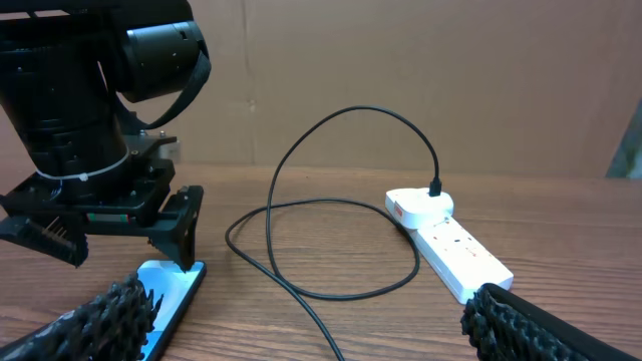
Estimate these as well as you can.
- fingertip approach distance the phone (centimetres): 18
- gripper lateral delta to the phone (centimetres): 15 left
